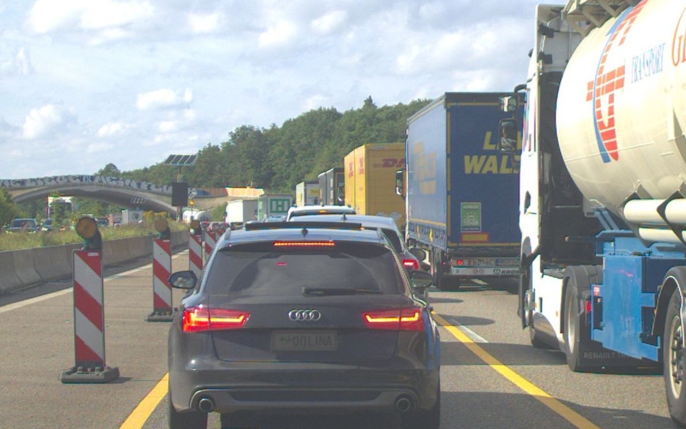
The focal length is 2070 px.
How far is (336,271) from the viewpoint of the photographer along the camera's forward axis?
1353cm

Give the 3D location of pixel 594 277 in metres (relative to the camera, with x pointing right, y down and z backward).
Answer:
(2.44, 0.61, -19.99)

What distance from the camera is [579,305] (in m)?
21.2

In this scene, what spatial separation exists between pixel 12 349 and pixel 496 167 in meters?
19.0

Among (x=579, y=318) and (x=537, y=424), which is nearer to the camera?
(x=537, y=424)

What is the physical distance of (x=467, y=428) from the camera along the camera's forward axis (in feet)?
49.6

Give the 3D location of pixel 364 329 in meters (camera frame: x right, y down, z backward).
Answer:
(0.14, 0.73, -13.29)

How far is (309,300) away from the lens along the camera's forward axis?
13303 millimetres

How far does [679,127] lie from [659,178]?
1.90 m

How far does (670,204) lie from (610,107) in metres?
2.37

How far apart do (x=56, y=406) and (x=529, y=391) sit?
14.0 ft

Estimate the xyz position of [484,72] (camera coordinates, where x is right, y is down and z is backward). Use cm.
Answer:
(281, -279, -4111)

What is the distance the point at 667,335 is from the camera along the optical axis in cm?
1594

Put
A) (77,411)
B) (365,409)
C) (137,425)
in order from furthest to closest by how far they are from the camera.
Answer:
(77,411)
(137,425)
(365,409)

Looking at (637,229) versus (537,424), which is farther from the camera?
(637,229)

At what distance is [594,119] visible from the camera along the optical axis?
64.1ft

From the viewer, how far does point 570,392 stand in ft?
59.4

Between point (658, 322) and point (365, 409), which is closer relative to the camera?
point (365, 409)

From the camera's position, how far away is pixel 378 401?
13.2 metres

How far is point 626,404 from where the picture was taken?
1691cm

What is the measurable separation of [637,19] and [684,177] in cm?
320

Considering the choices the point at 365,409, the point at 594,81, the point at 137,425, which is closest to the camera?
the point at 365,409

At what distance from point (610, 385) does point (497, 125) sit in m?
22.5
